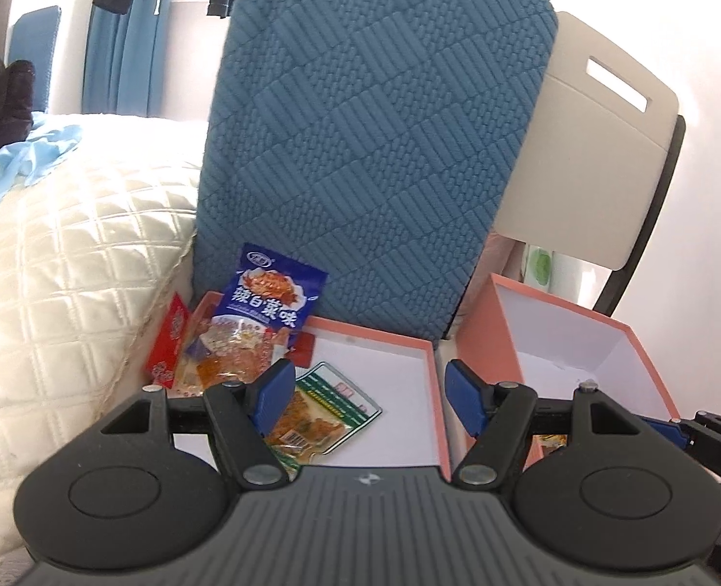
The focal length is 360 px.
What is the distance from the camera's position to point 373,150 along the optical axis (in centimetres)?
38.9

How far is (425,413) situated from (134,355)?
0.338 meters

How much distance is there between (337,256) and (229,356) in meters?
0.185

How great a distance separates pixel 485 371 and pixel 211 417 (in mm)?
392

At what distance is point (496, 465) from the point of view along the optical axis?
0.208 feet

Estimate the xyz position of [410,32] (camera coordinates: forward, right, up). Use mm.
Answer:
(315, 50, 274)

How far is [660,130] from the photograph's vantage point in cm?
40.5

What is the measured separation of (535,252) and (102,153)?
44.54 inches

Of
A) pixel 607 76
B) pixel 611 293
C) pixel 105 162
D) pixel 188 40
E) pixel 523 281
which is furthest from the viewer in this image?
pixel 188 40

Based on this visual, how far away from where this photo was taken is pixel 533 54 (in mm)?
317

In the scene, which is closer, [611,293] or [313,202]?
[313,202]

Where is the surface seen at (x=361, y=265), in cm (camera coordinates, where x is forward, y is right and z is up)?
(47.5, 0.1, 3.5)

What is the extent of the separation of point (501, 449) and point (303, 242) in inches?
16.40

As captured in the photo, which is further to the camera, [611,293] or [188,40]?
[188,40]

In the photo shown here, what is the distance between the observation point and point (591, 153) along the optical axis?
424 mm

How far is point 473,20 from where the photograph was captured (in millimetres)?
304

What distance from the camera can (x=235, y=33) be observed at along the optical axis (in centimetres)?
30.4

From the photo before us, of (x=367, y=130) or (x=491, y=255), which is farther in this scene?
(x=491, y=255)

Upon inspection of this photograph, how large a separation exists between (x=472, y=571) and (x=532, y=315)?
540mm

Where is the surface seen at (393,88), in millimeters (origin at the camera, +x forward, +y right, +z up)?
(353, 34, 220)

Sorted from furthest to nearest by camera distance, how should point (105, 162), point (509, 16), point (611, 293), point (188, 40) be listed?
1. point (188, 40)
2. point (611, 293)
3. point (105, 162)
4. point (509, 16)

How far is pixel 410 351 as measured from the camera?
1.681 ft

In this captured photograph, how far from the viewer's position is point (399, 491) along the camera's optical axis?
5.8cm
